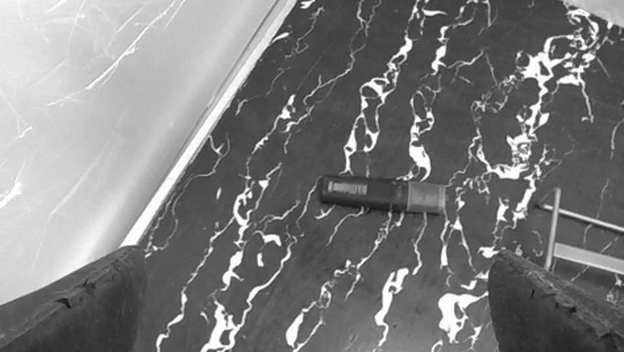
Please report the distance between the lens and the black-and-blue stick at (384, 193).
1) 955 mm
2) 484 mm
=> 2
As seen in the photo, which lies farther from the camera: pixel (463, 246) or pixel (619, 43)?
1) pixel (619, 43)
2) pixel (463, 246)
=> 1
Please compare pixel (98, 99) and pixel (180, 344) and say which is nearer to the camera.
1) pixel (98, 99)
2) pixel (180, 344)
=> 1
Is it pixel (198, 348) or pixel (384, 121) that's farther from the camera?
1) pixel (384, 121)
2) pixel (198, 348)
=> 1
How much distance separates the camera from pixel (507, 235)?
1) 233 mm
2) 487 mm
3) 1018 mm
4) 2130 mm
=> 2
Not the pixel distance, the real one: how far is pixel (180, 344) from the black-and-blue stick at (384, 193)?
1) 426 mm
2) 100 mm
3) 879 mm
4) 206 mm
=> 4
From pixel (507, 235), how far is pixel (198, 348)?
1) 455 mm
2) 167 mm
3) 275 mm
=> 3
